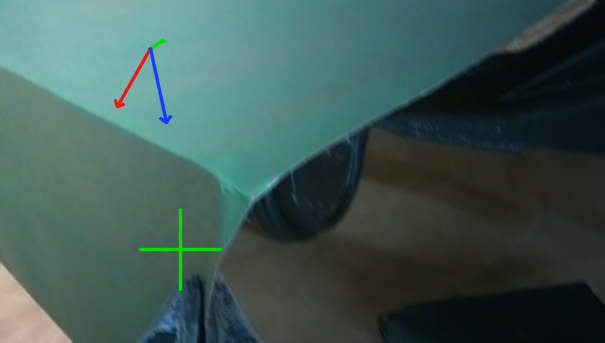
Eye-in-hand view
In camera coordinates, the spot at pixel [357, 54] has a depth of 17 cm.
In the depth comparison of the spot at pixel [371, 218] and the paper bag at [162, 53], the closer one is the paper bag at [162, 53].
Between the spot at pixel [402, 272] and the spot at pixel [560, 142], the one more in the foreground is the spot at pixel [560, 142].
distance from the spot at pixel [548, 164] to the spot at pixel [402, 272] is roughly 7 cm
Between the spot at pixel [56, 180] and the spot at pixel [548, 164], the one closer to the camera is the spot at pixel [56, 180].
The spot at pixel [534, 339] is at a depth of 22 cm.
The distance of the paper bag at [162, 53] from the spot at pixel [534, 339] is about 15 cm.
